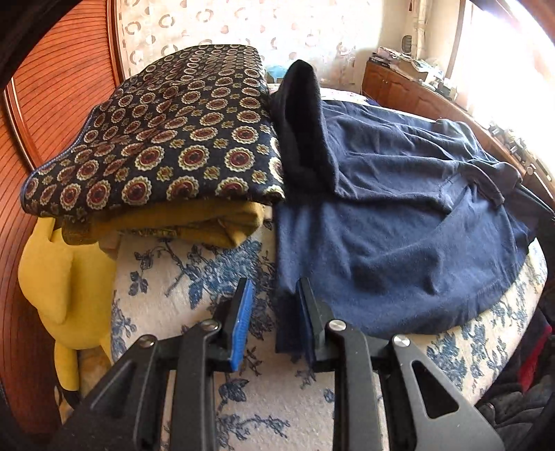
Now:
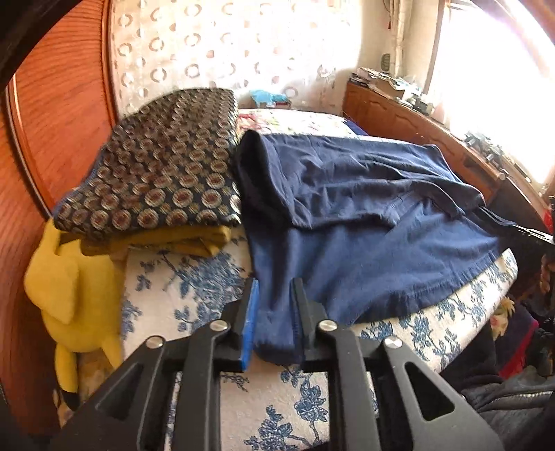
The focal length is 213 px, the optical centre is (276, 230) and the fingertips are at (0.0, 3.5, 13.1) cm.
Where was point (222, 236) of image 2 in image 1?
[253, 216]
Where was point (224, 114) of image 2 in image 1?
[250, 65]
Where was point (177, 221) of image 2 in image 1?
[183, 194]
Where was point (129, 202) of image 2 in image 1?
[112, 168]
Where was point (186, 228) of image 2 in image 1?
[197, 204]
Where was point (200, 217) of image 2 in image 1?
[221, 187]
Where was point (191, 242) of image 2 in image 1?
[204, 226]
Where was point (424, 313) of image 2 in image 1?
[481, 319]
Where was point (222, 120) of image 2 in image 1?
[249, 69]
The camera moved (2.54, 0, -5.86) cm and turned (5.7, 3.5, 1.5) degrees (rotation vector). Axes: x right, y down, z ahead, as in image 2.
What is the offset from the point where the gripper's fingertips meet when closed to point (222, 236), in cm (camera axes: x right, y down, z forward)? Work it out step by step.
Match in image 1: (253, 216)
Lens distortion: small
Without the rotation = (253, 216) rotated by (-5.7, -3.5, -1.5) degrees = (240, 238)
Shift in x = 240 - 222 = 18 px
Pixels from centre = 240 - 276 = -36 px
Depth = (focal length * move right - pixels from centre * move ahead) / shift = (213 * 2.54 - (-36) * (-5.86)) / 18 = (541.02 - 210.96) / 18 = 330.06 / 18 = 18.3 cm
Right of the camera = (x - centre x) * depth / focal length = (222 - 276) * 18.3 / 213 = -4.6 cm
Down from the camera = (y - centre y) * depth / focal length = (236 - 230) * 18.3 / 213 = 0.5 cm
Offset = (right, down, depth) - fingertips = (-4.6, 0.5, 18.3) - (0.0, 3.5, 13.1) = (-4.6, -3.0, 5.2) cm
Is that point where the fingertips would close? no
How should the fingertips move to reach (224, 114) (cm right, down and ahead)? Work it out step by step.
Match in image 1: (250, 65)
Lens distortion: too large to triangulate
Depth ≈ 24.0 cm
Right of the camera ≈ -6.7 cm
Down from the camera ≈ -15.0 cm
Offset = (right, down, depth) - fingertips = (-6.7, -15.0, 24.0) - (0.0, 3.5, 13.1) = (-6.7, -18.5, 10.9) cm
Is that point where the fingertips would close? no
